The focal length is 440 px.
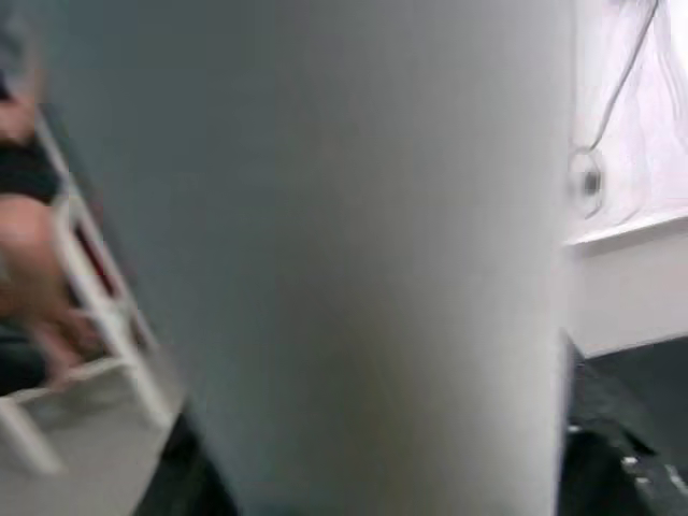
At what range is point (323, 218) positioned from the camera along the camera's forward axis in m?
0.05

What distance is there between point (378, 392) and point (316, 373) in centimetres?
1.1

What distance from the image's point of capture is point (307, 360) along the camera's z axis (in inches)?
2.72

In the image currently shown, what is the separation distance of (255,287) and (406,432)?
35 millimetres

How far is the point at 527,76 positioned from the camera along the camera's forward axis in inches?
1.78

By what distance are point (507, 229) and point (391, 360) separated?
3.0 cm

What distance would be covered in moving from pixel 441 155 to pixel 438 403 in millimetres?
43

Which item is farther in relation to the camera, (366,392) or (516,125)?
(366,392)

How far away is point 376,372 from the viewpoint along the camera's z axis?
0.07 meters

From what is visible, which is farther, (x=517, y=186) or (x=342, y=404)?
(x=342, y=404)

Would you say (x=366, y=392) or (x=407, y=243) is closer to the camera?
(x=407, y=243)

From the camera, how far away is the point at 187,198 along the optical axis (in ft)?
0.21

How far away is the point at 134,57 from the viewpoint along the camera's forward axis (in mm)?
60

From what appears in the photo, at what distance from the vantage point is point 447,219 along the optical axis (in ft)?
0.16

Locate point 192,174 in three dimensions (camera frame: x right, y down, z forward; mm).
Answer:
(-22, -11, 63)

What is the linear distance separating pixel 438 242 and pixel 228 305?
0.115 feet

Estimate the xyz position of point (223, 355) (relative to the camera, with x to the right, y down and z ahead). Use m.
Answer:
(-0.019, 0.017, 0.069)

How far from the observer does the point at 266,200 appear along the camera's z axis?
0.05 metres

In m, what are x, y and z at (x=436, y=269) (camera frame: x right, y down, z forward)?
(0.012, 0.003, 0.053)

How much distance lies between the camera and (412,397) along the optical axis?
0.07 m
